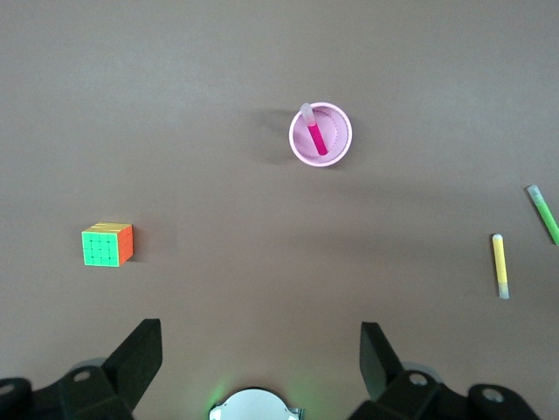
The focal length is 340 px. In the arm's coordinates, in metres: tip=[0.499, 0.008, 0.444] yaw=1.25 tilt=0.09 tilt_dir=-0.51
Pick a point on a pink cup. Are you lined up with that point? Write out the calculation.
Pink cup: at (303, 143)
Going straight down, the gripper lands at: (280, 205)
Gap right in the picture: about 0.041 m
Gap up in the picture: about 0.105 m
Picture right, in the arm's axes = (cos(yaw), sin(yaw)) = (cos(1.25), sin(1.25)) = (0.315, 0.949)
Picture up, in the arm's axes = (-sin(yaw), cos(yaw)) = (-0.949, 0.315)
Move = gap right * picture right + gap up * picture up = 0.041 * (0.315, 0.949) + 0.105 * (-0.949, 0.315) = (-0.087, 0.072) m
Goal = tip + move = (0.499, 0.008) + (-0.087, 0.072) = (0.412, 0.080) m
Distance to move = sqrt((-0.087)^2 + 0.072^2) = 0.113 m
Lined up (within 0.02 m)? 0.113 >= 0.02, so no
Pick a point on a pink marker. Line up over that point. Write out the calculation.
Pink marker: at (309, 118)
Going straight down, the gripper lands at: (280, 205)
Gap right in the picture: about 0.046 m
Gap up in the picture: about 0.138 m
Picture right, in the arm's axes = (cos(yaw), sin(yaw)) = (cos(1.25), sin(1.25)) = (0.315, 0.949)
Picture up, in the arm's axes = (-sin(yaw), cos(yaw)) = (-0.949, 0.315)
Move = gap right * picture right + gap up * picture up = 0.046 * (0.315, 0.949) + 0.138 * (-0.949, 0.315) = (-0.116, 0.087) m
Goal = tip + move = (0.499, 0.008) + (-0.116, 0.087) = (0.383, 0.095) m
Distance to move = sqrt((-0.116)^2 + 0.087^2) = 0.145 m
Lined up before moving (within 0.02 m)? 0.145 >= 0.02, so no
